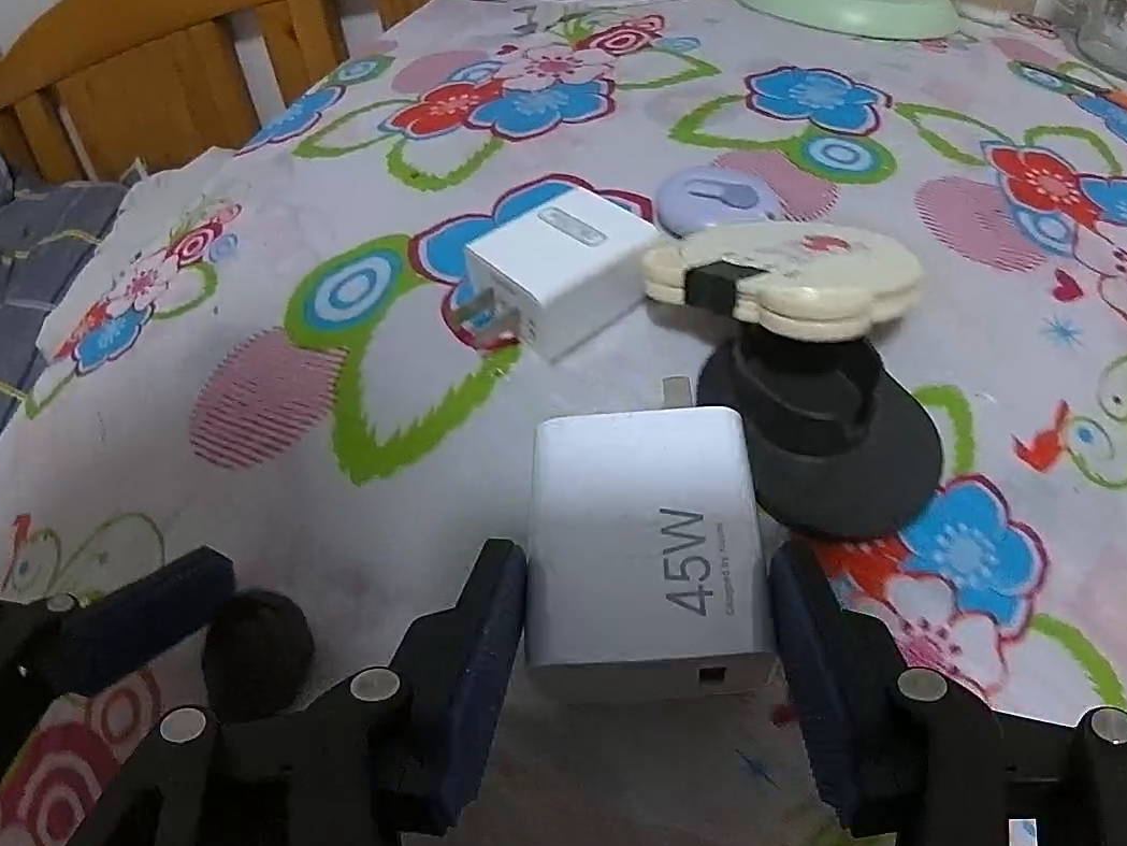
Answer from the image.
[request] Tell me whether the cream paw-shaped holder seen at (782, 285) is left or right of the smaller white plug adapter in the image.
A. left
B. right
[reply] B.
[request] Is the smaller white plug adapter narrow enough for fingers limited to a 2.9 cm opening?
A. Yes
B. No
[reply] B.
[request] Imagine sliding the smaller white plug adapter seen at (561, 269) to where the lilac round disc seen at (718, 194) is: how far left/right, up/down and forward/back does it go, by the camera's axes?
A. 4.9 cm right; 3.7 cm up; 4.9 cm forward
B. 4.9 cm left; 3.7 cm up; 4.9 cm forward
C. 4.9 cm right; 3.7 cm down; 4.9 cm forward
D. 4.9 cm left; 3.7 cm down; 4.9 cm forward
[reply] A.
